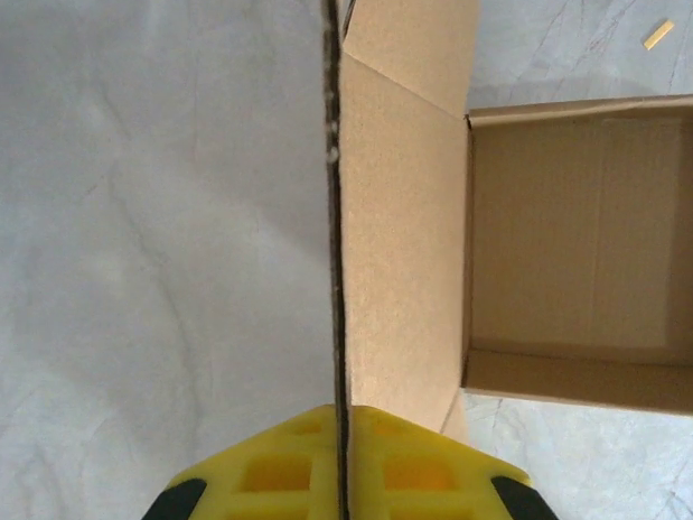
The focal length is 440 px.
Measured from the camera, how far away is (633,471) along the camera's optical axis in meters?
0.295

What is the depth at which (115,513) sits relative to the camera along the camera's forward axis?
1.027 ft

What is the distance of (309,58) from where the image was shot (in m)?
0.279

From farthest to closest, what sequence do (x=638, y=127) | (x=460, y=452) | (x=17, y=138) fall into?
(x=17, y=138)
(x=638, y=127)
(x=460, y=452)

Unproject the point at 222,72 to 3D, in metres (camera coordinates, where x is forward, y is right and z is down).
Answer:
(0.282, -0.080, -0.121)

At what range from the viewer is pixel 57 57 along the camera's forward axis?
0.285 metres

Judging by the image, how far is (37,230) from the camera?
11.66 inches

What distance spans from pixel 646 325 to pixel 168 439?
0.321 metres

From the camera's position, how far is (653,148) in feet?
0.826

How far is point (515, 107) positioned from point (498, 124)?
1.7cm

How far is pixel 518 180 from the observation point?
27.0 centimetres

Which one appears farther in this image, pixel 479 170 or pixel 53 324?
pixel 53 324

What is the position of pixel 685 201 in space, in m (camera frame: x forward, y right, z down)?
(0.251, 0.194, -0.034)

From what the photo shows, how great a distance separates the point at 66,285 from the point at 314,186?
184 mm

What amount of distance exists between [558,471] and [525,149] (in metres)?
0.216

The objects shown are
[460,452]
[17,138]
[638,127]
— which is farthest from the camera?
[17,138]

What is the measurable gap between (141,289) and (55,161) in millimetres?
103

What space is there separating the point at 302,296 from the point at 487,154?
148 mm

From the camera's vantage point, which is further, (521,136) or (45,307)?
(45,307)

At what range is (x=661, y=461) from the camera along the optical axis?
0.294 m

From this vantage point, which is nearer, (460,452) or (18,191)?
(460,452)

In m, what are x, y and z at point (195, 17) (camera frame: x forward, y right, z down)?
(0.279, -0.097, -0.155)

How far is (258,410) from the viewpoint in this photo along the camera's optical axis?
30.2 centimetres
